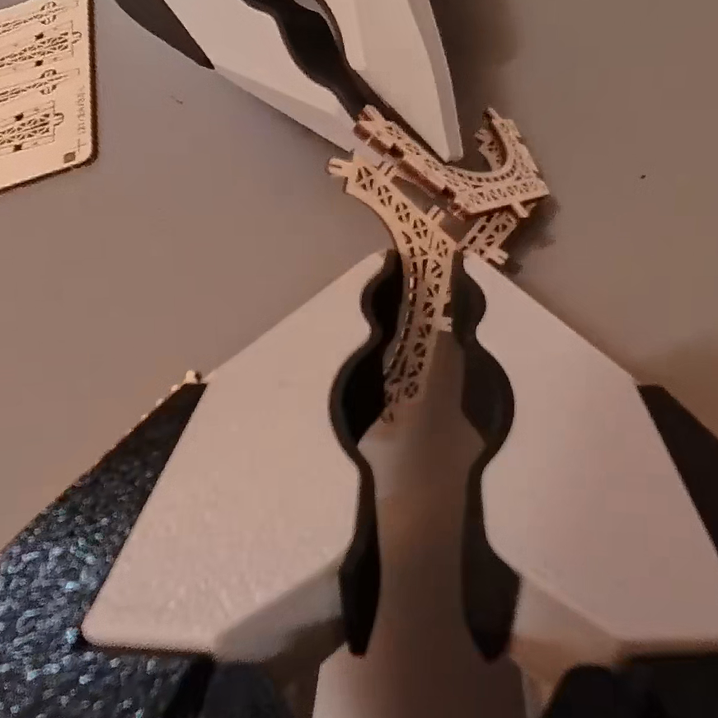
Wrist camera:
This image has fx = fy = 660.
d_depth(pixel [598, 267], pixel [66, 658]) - 4.0 in
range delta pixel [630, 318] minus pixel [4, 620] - 3.6 in
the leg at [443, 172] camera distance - 5.5 in
